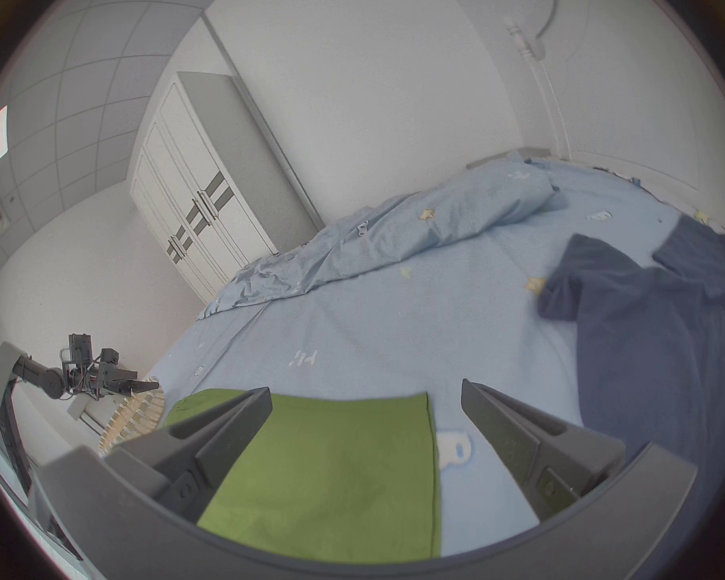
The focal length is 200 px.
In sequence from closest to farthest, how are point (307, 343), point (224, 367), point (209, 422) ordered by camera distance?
point (209, 422) → point (307, 343) → point (224, 367)

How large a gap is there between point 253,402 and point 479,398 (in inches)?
3.70

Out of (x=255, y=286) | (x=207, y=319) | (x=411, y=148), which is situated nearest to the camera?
(x=255, y=286)

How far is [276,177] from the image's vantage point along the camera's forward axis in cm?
133.6

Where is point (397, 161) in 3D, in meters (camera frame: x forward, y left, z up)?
(1.189, -0.227, 0.833)

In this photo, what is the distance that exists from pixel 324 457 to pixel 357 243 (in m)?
0.424

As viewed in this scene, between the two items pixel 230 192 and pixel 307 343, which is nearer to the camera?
pixel 307 343

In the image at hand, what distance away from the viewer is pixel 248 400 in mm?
74

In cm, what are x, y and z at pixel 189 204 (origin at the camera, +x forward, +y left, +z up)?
(119.9, 132.3, 64.9)

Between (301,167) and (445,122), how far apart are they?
104.5 cm

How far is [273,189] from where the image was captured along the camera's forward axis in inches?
50.82

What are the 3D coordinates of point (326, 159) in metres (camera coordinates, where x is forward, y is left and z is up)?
(1.298, 0.254, 0.928)

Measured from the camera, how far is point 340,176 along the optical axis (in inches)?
53.42

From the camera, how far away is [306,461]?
15.5cm

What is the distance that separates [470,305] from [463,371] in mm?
90

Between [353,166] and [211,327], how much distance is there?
4.222 feet

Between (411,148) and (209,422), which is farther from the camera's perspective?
(411,148)

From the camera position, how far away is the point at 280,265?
2.091 ft

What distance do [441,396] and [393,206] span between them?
1.674 ft

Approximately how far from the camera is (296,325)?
15.79 inches

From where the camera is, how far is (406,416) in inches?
6.34

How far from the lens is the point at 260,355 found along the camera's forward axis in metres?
0.366
